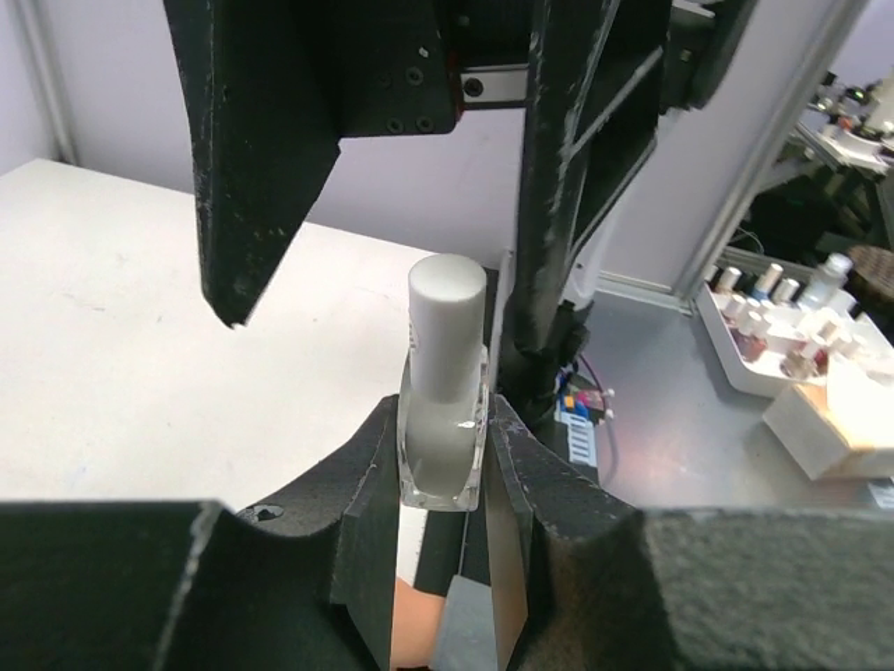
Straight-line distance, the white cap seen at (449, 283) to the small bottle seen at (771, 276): 868 mm.
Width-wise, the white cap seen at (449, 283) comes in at 16 mm.
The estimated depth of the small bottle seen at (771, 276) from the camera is 823 mm.
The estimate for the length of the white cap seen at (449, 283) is 33 mm.
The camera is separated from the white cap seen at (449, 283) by 111 mm.
